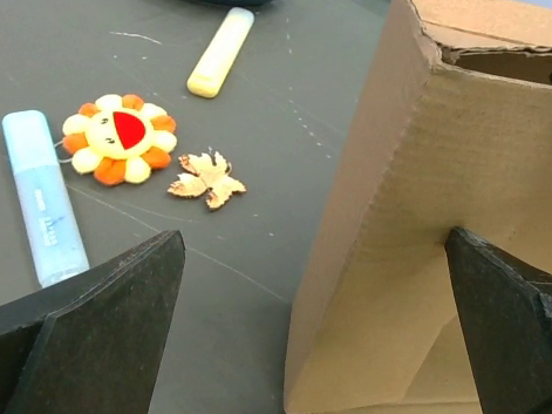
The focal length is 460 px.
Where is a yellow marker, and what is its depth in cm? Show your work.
Position in the image: (205, 81)
Endpoints: (209, 46), (235, 59)
Span in the image = √((235 - 209)² + (59 - 46)²) = 29 px
Actual span ≈ 2.3 cm
Distance = focal length · actual span / span in the image = 460 · 2.3 / 29 = 36.5 cm
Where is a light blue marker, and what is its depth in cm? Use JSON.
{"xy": [54, 239], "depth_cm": 23.3}
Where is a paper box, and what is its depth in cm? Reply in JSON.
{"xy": [463, 137], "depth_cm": 11.5}
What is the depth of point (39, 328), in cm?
7.4
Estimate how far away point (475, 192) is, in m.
0.130
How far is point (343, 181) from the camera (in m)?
0.168
